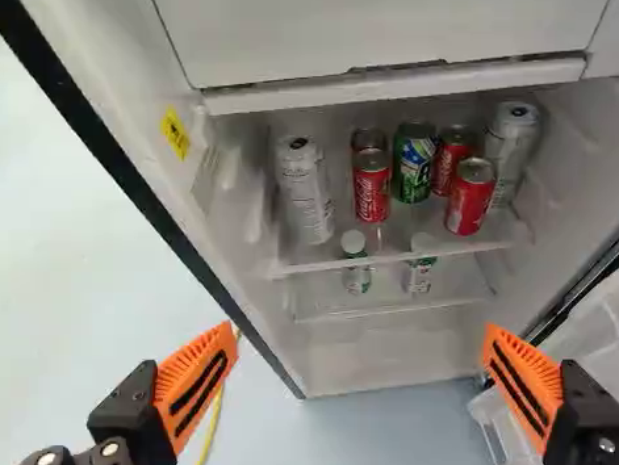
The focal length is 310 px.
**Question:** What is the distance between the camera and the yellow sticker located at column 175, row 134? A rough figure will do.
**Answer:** approximately 0.27 metres

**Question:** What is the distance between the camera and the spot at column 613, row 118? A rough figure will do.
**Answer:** approximately 0.27 metres

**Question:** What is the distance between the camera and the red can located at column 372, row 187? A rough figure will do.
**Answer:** approximately 0.44 metres

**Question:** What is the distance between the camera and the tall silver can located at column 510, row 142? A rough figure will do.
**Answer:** approximately 0.38 metres

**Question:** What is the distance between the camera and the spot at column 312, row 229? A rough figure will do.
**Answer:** approximately 0.45 metres

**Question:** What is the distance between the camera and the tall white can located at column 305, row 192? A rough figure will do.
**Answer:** approximately 0.41 metres

